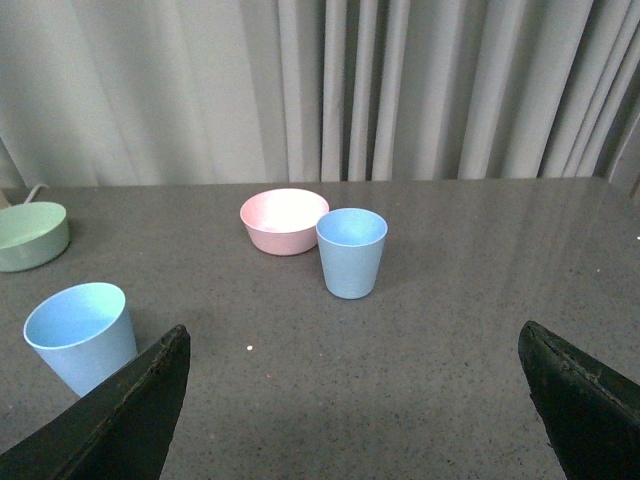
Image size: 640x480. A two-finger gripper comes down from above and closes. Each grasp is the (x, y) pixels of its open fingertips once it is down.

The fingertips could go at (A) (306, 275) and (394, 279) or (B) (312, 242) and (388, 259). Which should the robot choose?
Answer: B

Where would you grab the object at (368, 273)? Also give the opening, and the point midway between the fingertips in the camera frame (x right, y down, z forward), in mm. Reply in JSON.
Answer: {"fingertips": [[310, 244], [391, 247]], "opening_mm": 90, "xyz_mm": [34, 2, 448]}

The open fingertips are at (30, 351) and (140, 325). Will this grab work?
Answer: Yes

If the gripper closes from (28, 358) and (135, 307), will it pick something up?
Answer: Yes

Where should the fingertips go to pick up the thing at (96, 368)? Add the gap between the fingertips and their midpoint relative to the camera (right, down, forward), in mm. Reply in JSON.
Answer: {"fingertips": [[28, 361], [139, 311]], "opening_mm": 90, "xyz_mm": [-202, 78, 344]}

